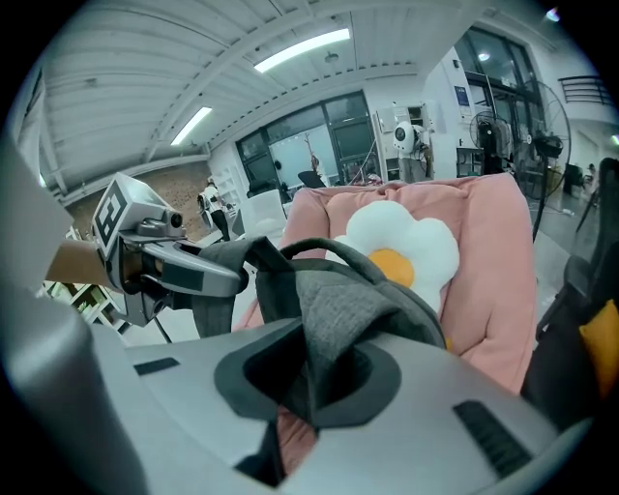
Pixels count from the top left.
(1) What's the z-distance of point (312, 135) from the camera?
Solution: ~10.0 feet
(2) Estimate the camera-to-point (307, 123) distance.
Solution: ~9.6 feet
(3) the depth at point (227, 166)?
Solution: ~11.1 feet
